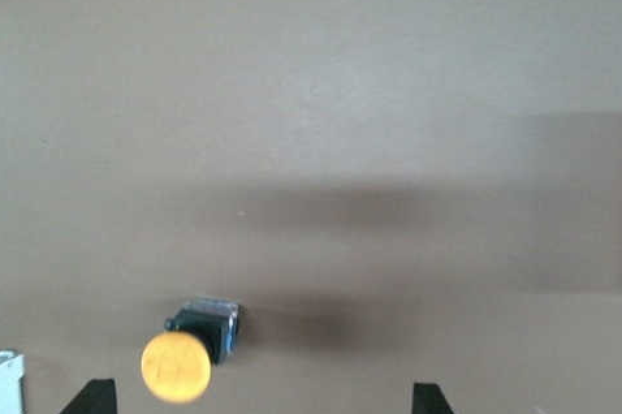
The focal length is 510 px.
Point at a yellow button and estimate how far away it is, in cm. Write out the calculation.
Location: (176, 359)
Edge pixels: (175, 332), (175, 402)
Size in the image = 402 - 332 = 70 px
Physical size ≈ 3.8 cm
Distance from the camera = focal length × physical size / size in the image = 510 × 3.8 / 70 = 27.7 cm
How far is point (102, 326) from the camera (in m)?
0.355
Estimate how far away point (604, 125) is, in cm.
30.2
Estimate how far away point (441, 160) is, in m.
0.316
